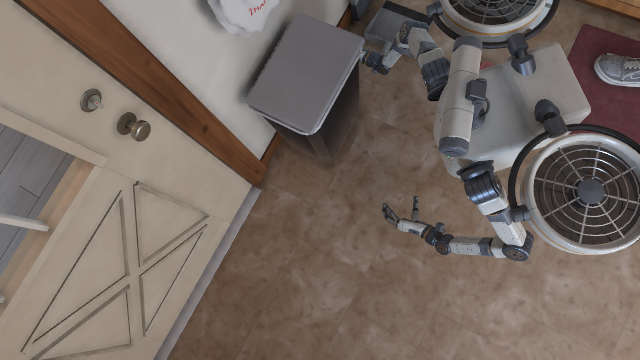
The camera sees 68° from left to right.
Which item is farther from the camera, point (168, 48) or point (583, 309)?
point (583, 309)

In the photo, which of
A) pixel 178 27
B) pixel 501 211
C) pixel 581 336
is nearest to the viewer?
pixel 178 27

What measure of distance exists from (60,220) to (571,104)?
50.39 inches

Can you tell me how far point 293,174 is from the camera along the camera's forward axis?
6.847 ft

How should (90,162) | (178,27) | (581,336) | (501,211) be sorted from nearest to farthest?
(90,162)
(178,27)
(501,211)
(581,336)

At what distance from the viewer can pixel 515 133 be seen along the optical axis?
1280mm

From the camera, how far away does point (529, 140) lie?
50.02 inches

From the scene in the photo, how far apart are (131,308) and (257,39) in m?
0.985

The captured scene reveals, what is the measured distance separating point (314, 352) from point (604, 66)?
1.632 meters

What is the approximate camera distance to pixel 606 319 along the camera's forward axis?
176.1 centimetres

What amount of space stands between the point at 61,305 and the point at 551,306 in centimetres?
165.2

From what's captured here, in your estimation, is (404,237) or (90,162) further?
(404,237)

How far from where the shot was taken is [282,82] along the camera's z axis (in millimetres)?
1572

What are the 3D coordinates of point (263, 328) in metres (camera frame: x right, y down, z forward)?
(-0.230, 0.606, 1.950)

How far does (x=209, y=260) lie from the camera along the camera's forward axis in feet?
6.673

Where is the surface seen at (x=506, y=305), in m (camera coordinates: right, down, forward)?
(0.712, 0.479, 1.826)

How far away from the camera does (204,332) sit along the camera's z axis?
6.508ft

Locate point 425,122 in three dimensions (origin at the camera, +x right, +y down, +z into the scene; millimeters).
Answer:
(452, -246, 2049)

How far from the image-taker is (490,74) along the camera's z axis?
1.330 meters

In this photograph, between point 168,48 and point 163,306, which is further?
point 163,306

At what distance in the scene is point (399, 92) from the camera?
210.0cm

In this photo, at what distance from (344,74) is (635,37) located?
1.338 metres

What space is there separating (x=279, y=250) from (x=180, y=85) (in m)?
0.944
